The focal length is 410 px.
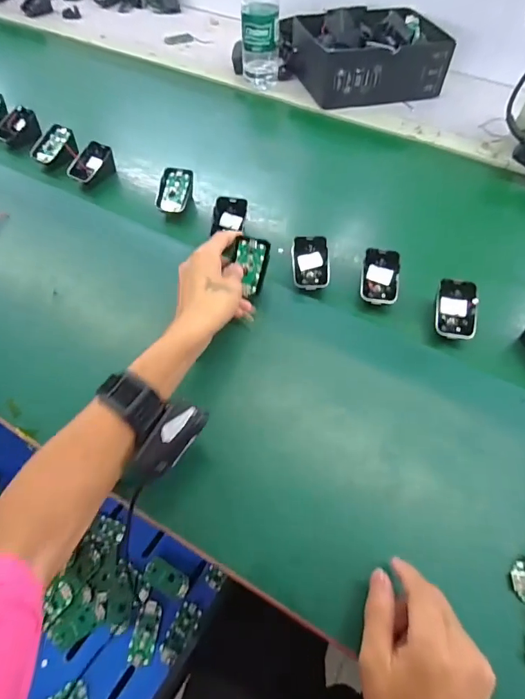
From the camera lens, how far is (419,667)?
266 mm

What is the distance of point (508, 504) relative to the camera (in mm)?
396

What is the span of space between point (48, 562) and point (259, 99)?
2.693ft

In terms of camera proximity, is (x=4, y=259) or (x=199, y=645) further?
(x=4, y=259)

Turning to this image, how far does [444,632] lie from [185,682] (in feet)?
1.015

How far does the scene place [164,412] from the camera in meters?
0.356

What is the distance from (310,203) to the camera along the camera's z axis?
100.4cm

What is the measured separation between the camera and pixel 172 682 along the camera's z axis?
442 mm

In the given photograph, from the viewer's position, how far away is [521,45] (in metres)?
0.704

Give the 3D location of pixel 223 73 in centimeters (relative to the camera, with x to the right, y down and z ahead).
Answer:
(-7.6, -54.5, 80.2)

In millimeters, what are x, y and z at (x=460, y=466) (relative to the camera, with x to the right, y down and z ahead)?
(212, 125, 438)

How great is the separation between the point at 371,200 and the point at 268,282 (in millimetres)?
528

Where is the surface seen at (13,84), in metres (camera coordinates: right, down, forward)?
(-0.695, -0.742, 1.142)

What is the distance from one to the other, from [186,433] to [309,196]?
2.652ft

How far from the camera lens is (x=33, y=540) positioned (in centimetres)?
29.6

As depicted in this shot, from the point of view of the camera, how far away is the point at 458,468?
0.440 m

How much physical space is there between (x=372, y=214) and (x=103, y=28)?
2.503 feet

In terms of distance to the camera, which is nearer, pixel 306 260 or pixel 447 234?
pixel 306 260

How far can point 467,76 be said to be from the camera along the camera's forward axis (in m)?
0.777

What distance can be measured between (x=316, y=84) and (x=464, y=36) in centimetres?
31.3

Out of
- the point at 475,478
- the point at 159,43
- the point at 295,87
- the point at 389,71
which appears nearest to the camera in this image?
the point at 475,478

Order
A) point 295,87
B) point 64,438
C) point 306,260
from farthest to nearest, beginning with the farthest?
point 295,87, point 306,260, point 64,438
